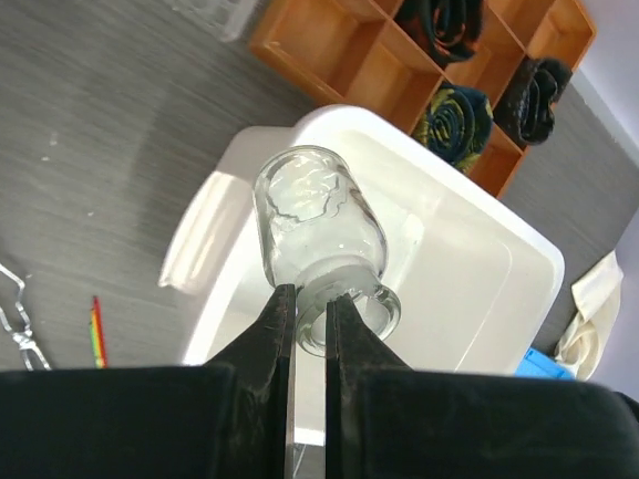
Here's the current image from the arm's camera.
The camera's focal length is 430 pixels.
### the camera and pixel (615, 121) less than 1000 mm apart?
Yes

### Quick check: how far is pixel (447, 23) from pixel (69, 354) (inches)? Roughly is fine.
Approximately 19 in

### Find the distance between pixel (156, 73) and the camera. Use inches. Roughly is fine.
Approximately 14 in

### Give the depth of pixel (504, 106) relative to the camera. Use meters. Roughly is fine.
Approximately 0.49 m

